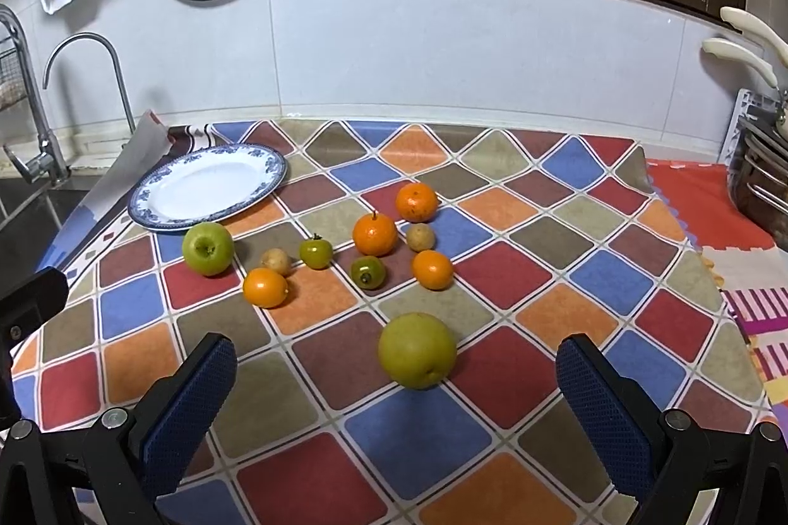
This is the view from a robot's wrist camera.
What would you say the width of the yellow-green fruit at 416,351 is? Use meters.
roughly 0.047 m
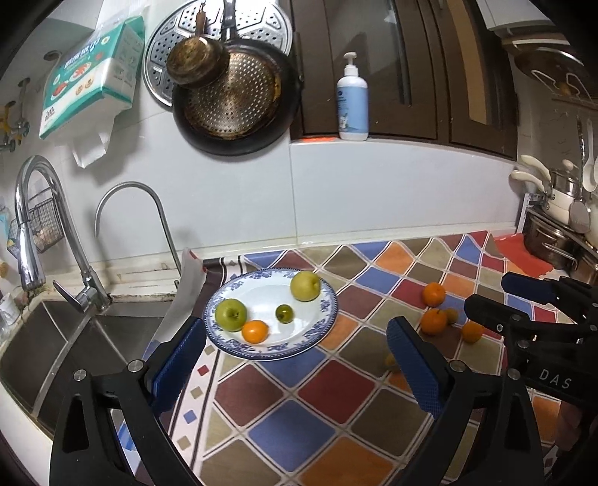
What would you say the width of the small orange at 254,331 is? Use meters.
roughly 0.037 m
